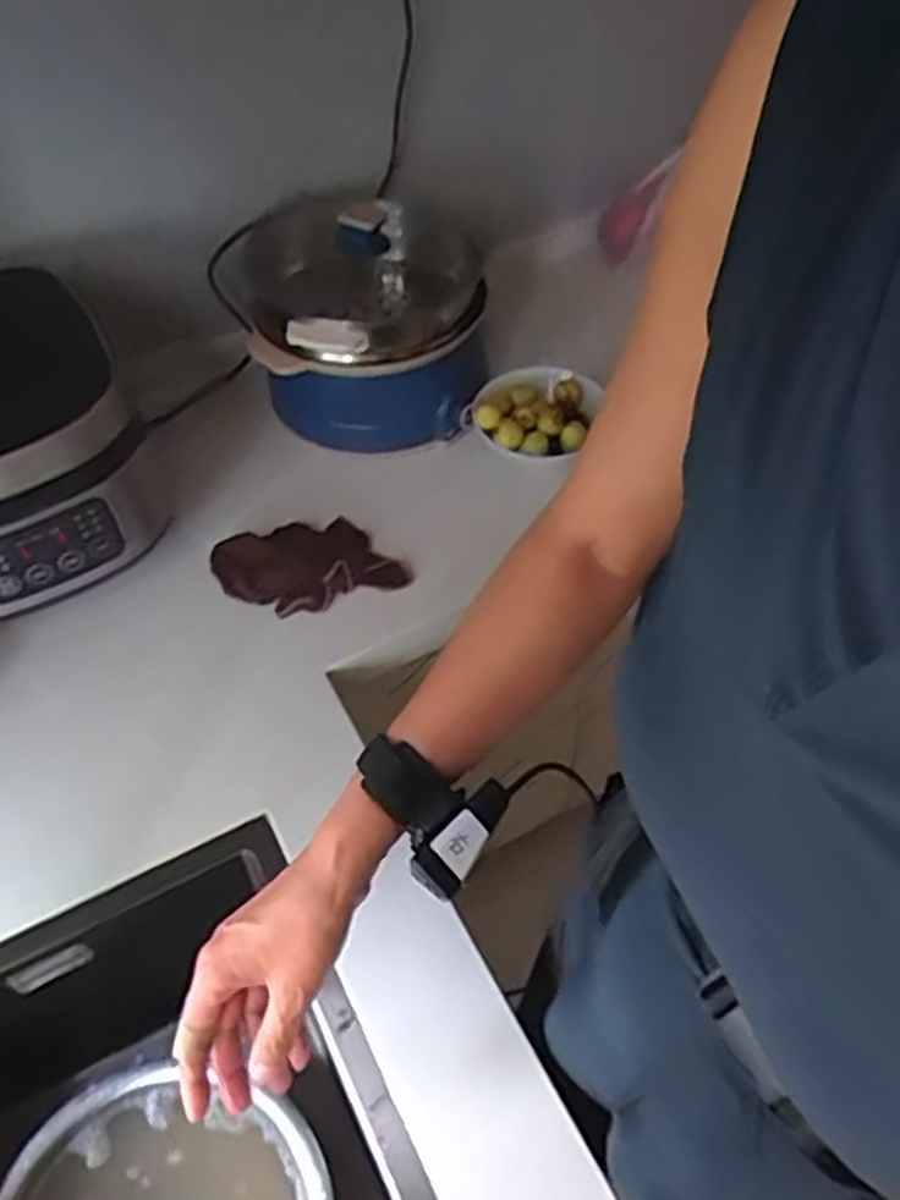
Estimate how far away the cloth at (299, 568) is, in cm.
93.0
